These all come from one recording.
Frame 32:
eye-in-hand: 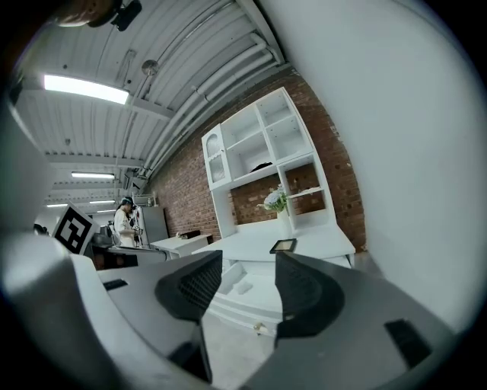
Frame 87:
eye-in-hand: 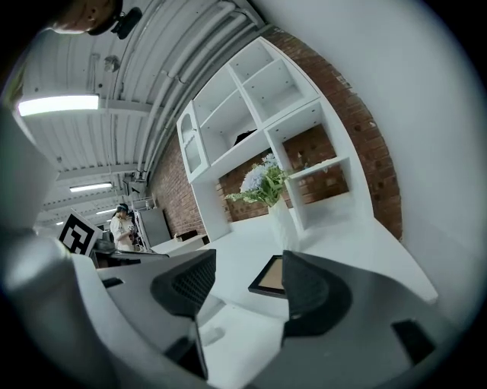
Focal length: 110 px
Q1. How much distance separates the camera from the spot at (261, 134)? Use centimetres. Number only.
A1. 53

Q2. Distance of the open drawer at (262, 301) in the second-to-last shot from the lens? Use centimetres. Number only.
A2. 35

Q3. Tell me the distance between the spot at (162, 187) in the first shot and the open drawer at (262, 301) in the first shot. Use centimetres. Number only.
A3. 316

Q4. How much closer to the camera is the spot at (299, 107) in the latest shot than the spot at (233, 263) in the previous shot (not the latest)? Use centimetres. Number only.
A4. 24

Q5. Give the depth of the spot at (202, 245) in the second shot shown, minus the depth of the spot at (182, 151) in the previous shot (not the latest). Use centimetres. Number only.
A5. -72

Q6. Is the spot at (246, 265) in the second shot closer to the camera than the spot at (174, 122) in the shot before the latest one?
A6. yes

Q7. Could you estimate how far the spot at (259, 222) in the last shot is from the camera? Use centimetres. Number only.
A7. 82

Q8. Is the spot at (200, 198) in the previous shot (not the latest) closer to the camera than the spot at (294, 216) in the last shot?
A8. no

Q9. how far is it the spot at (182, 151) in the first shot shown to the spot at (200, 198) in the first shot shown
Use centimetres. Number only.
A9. 111

